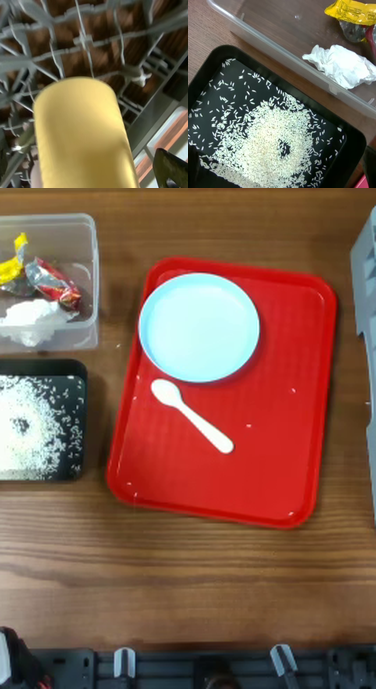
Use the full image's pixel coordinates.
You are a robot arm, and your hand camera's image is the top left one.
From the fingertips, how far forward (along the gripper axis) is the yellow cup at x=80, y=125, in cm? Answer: I'd say 1.7cm.
